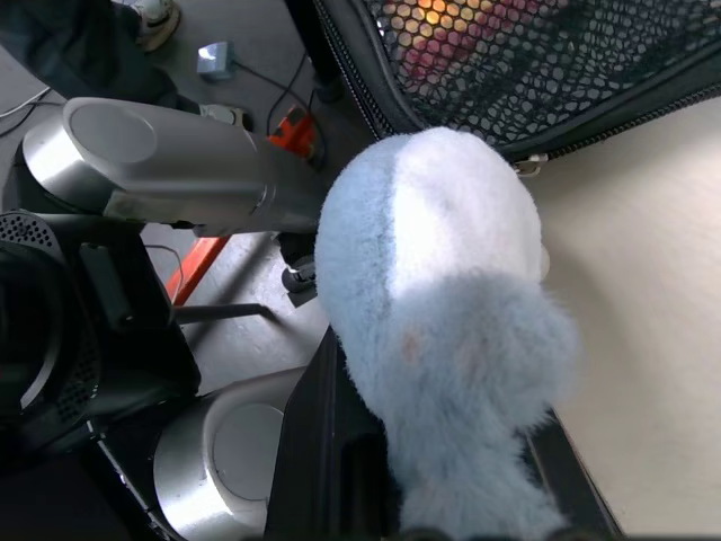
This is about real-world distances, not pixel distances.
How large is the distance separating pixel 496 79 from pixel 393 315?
12.8 cm

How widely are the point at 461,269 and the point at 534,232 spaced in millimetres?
20

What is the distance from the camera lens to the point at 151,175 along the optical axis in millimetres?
326

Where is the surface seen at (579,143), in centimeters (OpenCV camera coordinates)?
(7.9, -4.5, 15.5)

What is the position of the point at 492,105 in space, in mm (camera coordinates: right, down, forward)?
(49, -58, 155)

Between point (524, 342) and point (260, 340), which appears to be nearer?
point (524, 342)

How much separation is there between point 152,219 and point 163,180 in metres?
0.037

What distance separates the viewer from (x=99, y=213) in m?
0.307

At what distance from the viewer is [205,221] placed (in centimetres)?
42.2

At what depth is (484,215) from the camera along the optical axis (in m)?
0.066

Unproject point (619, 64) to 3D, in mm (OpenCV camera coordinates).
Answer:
(90, -70, 150)

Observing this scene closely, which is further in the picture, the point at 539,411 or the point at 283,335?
the point at 283,335

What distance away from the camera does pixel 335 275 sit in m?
0.071

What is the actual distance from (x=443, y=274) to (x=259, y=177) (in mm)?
425

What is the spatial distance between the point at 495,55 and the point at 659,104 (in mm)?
59

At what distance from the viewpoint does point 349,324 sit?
0.066m

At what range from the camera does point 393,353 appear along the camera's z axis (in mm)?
61

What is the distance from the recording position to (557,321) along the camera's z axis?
0.058 meters

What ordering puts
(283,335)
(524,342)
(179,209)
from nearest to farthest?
1. (524,342)
2. (179,209)
3. (283,335)

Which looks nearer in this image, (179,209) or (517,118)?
(517,118)

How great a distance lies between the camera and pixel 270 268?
3.339ft

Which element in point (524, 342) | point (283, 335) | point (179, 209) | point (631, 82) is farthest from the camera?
point (283, 335)

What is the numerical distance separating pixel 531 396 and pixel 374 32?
14.9 centimetres
